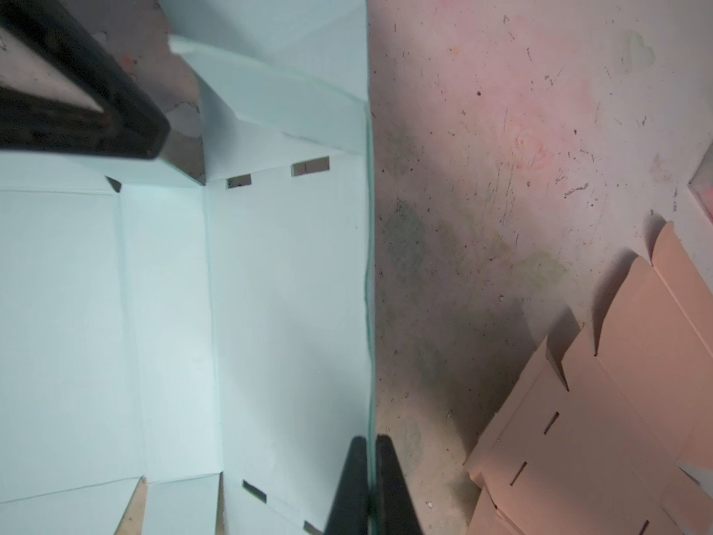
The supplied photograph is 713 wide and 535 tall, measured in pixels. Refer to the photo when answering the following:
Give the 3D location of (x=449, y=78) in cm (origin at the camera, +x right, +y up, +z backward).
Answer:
(6.9, 12.8, -22.3)

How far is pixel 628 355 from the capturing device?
0.252 metres

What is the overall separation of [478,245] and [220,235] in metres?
0.173

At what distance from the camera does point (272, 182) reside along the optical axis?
12.6 cm

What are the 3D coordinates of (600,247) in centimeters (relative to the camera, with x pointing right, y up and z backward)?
(21.0, 1.6, -25.2)

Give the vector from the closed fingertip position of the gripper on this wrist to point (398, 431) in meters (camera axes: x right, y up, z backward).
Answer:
(0.026, -0.050, -0.107)

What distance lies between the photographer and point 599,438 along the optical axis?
0.241 meters

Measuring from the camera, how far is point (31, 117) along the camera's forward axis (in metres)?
0.087

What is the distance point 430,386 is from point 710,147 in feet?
1.218

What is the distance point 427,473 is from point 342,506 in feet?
0.558

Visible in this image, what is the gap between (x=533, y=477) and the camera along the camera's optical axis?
0.732 ft

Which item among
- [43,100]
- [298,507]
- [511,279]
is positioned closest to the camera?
[43,100]

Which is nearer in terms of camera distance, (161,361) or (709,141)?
(161,361)

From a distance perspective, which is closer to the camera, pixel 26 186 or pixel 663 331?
pixel 26 186

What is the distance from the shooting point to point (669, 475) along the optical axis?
0.844ft

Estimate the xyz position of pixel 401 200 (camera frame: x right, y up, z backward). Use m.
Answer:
(0.032, 0.042, -0.209)

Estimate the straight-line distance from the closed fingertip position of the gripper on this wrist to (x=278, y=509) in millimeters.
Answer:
80

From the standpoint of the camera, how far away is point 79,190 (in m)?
0.152

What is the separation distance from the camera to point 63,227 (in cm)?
15.2

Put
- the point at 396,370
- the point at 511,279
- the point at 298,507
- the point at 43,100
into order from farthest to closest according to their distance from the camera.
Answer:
1. the point at 511,279
2. the point at 396,370
3. the point at 298,507
4. the point at 43,100

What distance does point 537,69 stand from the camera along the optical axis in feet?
0.802

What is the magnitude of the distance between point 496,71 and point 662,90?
0.616ft

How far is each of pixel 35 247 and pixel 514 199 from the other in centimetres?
28.9

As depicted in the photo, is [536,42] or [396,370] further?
[536,42]

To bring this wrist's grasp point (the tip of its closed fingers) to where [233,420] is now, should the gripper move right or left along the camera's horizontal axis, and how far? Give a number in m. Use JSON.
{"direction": "left", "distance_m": 0.066}

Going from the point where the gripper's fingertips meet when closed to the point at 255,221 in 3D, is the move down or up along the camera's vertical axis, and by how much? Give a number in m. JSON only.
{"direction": "up", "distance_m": 0.073}

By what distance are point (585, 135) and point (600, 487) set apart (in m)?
0.279
